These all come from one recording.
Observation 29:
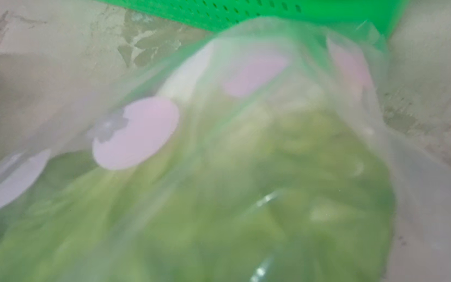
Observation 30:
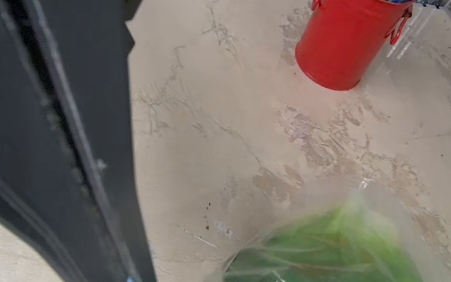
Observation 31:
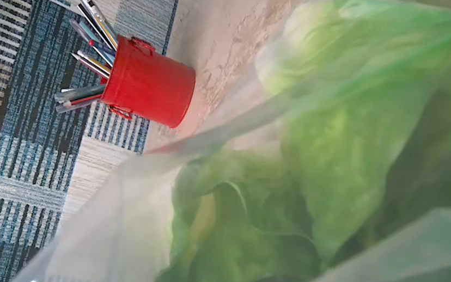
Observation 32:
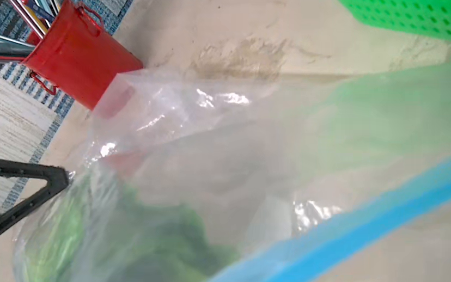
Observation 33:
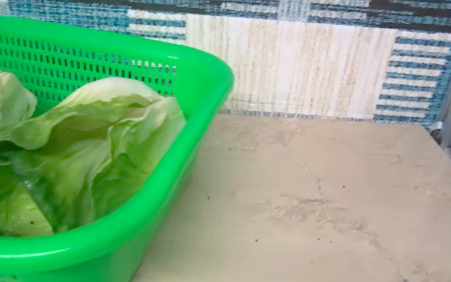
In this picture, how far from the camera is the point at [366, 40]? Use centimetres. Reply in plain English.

The range from the camera to the point at [366, 40] is 46.6 centimetres.

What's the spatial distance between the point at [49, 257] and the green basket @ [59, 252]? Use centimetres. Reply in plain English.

The actual distance between the point at [49, 257] and the green basket @ [59, 252] is close to 0.4 centimetres.

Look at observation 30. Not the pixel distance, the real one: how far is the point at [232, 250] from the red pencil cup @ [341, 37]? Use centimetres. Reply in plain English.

Taking depth into account, the point at [232, 250] and the red pencil cup @ [341, 37] are 25.3 centimetres apart.

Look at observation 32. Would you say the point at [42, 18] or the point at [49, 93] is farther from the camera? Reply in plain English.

In terms of distance to the camera, between the point at [42, 18] and the point at [49, 93] the larger belongs to the point at [49, 93].

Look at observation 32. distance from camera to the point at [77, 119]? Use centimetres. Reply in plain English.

The point at [77, 119] sits 57.6 centimetres from the camera.

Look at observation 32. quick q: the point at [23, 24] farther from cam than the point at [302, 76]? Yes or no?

yes

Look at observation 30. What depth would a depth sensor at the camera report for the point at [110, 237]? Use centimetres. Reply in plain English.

The camera is separated from the point at [110, 237] by 7.9 centimetres.

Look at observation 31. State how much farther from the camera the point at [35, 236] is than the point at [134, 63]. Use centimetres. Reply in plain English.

The range offset of the point at [35, 236] beyond the point at [134, 63] is 15.9 centimetres.

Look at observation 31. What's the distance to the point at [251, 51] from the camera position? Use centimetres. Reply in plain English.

As far as I can tell, the point at [251, 51] is 42.3 centimetres from the camera.

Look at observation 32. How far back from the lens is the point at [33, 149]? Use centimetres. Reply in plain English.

The point at [33, 149] is at a depth of 66.9 centimetres.

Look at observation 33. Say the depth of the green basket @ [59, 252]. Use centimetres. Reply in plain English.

The green basket @ [59, 252] has a depth from the camera of 15.9 centimetres.

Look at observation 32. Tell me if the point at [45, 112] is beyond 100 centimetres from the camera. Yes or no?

no

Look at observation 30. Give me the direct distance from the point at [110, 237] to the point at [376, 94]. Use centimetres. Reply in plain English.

Between the point at [110, 237] and the point at [376, 94], the distance is 46.6 centimetres.

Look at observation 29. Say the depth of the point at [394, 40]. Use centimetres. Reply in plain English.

The point at [394, 40] is at a depth of 23.5 centimetres.

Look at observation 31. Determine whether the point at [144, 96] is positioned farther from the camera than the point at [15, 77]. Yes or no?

no

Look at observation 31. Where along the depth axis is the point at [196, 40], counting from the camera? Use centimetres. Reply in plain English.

The estimated depth of the point at [196, 40] from the camera is 60.1 centimetres.

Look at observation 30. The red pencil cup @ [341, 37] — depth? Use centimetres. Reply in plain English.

The depth of the red pencil cup @ [341, 37] is 41.9 centimetres.

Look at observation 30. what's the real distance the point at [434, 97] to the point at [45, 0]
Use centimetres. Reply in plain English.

From the point at [434, 97] to the point at [45, 0] it is 54.6 centimetres.

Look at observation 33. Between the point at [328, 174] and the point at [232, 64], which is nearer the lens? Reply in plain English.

In the comparison between the point at [232, 64] and the point at [328, 174], the closer to the camera is the point at [328, 174].

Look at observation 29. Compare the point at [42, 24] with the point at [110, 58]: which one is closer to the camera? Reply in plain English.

Depth-wise, of the point at [42, 24] and the point at [110, 58], the nearer is the point at [110, 58].

